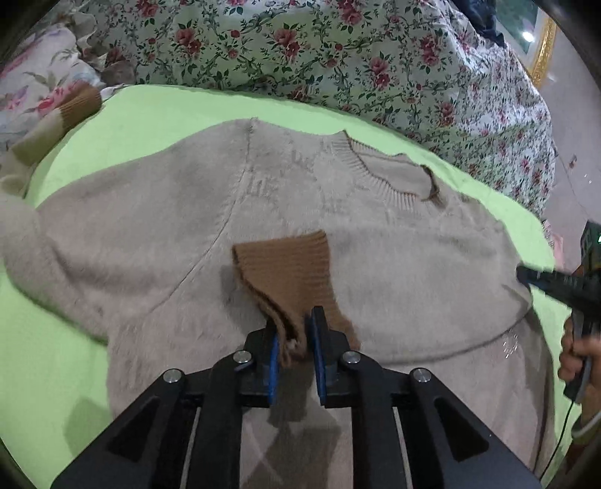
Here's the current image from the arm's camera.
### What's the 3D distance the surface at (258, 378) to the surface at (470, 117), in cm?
Approx. 52.0 cm

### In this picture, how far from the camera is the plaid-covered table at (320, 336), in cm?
No plaid-covered table visible

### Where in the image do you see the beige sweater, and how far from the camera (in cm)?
(187, 240), 14.4 cm

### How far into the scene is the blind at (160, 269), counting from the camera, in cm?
Can't see any blind

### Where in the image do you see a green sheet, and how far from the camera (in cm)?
(157, 109), 22.7 cm

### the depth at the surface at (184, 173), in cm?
Approx. 17.2 cm

